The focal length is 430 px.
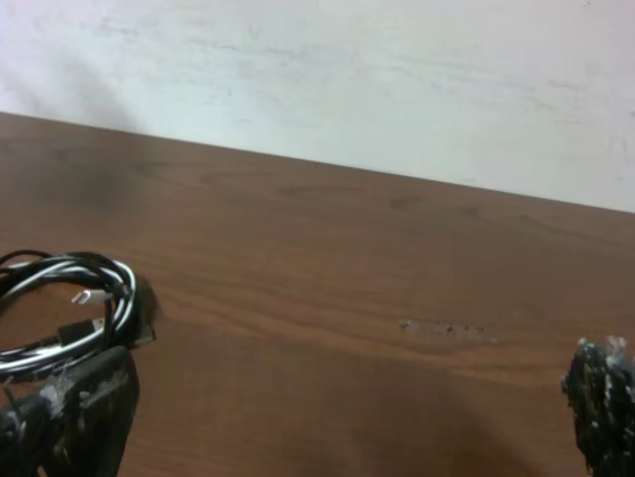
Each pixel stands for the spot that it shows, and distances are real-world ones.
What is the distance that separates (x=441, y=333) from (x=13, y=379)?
0.297 metres

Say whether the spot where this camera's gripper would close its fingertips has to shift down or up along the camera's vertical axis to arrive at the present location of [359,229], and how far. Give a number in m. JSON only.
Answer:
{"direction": "up", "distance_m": 0.044}

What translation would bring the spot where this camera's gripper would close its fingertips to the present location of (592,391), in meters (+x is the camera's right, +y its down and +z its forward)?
(0.050, -0.003, -0.012)

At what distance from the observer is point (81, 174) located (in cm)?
53.2

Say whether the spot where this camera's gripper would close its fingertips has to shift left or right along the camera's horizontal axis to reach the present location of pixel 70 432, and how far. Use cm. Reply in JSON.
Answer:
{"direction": "left", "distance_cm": 4.8}

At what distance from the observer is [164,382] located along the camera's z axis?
0.289 metres

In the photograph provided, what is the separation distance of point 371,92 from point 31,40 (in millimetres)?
470

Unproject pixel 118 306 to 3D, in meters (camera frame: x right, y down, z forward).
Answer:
(-0.143, 0.049, 0.318)

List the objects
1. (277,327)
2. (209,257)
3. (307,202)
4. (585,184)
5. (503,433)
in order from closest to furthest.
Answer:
(503,433) → (277,327) → (209,257) → (307,202) → (585,184)

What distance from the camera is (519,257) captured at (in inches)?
17.59

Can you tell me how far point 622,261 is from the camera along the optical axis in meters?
0.453

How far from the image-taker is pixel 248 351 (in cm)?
31.5

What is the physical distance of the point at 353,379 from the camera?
30.0cm

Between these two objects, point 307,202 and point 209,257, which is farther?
point 307,202

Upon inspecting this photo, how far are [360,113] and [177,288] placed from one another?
0.328 meters

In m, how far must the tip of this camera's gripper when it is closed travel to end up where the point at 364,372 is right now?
0.222

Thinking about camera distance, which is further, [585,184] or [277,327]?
[585,184]

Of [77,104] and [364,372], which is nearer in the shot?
[364,372]

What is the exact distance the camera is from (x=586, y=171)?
1.776 feet

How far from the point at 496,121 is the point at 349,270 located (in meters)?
0.294

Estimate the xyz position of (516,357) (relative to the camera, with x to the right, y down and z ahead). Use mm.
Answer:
(156, 93, 326)

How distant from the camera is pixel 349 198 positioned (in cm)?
53.1

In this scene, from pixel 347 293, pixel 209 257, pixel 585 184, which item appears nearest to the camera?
pixel 347 293

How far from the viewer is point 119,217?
1.503ft

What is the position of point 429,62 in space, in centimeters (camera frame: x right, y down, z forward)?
(13.6, -21.2, 50.9)

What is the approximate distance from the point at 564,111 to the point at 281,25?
0.364m

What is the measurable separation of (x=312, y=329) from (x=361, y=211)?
206 mm
